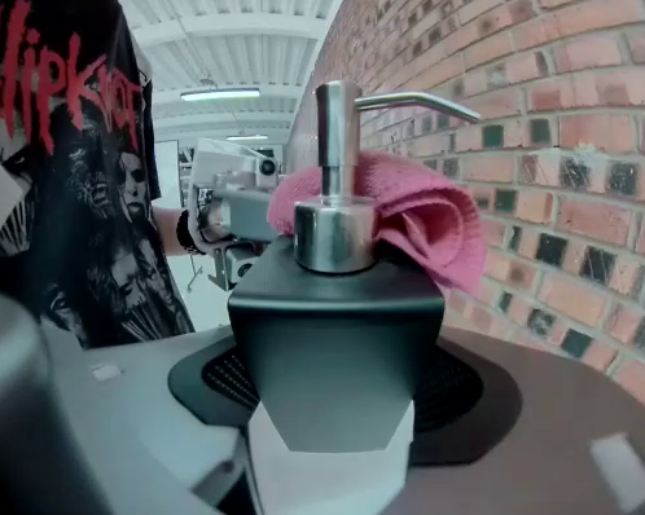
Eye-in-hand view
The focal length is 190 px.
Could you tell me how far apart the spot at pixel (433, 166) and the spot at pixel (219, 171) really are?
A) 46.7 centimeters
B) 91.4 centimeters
A) 46.7 centimeters
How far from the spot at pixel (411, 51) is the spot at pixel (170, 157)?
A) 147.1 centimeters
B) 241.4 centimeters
B) 241.4 centimeters
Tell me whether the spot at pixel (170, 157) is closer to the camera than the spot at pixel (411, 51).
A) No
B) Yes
A) No
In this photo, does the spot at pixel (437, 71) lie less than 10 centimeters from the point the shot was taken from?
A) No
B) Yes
A) No
